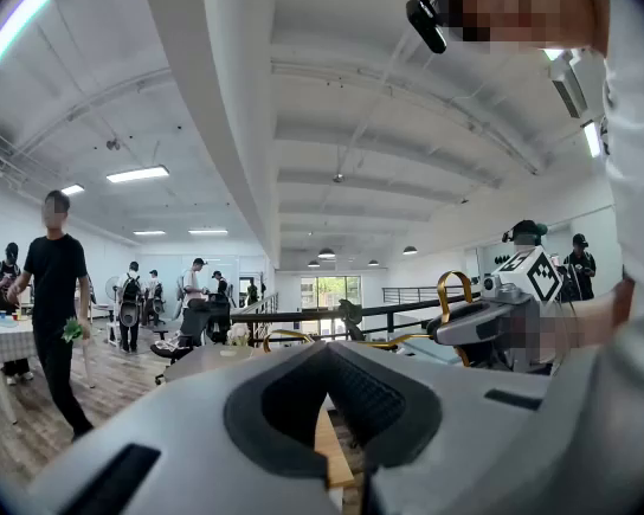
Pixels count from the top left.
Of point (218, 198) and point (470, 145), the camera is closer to point (470, 145).
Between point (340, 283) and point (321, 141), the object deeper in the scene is point (340, 283).
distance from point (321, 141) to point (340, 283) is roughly 4.3m
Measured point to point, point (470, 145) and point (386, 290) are 4.8m apart.
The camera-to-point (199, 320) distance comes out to 2.2m.
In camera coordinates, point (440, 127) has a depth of 2.2m.
